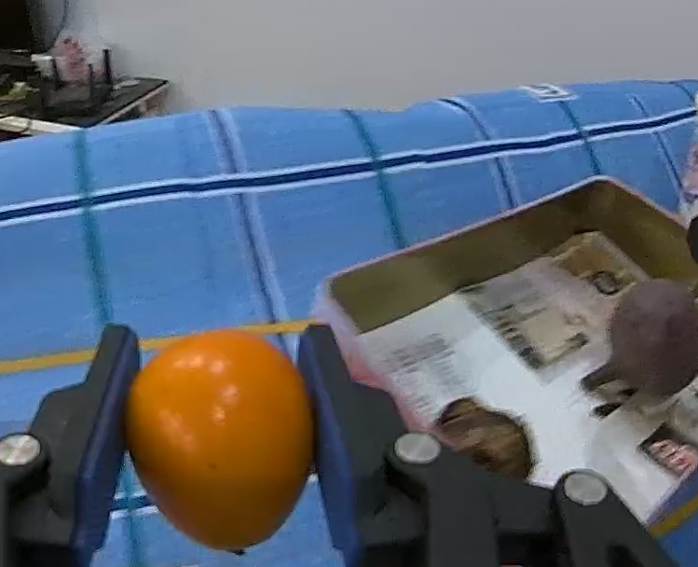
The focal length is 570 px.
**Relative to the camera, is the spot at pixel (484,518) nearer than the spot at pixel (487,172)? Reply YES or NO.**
YES.

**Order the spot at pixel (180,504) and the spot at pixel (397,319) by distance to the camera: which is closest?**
The spot at pixel (180,504).

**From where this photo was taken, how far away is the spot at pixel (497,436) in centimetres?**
19.5 cm.

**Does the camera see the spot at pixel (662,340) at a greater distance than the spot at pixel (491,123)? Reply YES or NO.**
NO.

